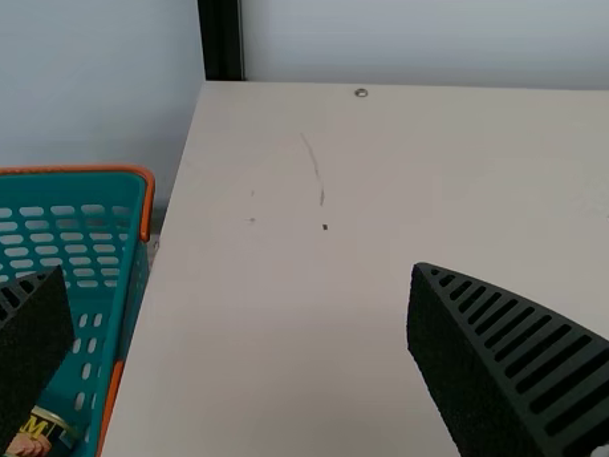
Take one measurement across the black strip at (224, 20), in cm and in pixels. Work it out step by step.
Physical span ≈ 4.0 cm
Edges: (200, 22), (240, 20)
Span in the image = √((240 − 200)² + (22 − 20)²) = 40 px
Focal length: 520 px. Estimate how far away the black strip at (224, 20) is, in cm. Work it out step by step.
Distance = focal length × physical span ÷ span in the image = 520 × 4.0 ÷ 40 = 52.0 cm
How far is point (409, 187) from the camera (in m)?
0.439
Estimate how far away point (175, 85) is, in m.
0.616
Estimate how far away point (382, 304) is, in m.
0.358
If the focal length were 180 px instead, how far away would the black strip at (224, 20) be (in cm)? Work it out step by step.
Distance = focal length × physical span ÷ span in the image = 180 × 4.0 ÷ 40 = 18.0 cm
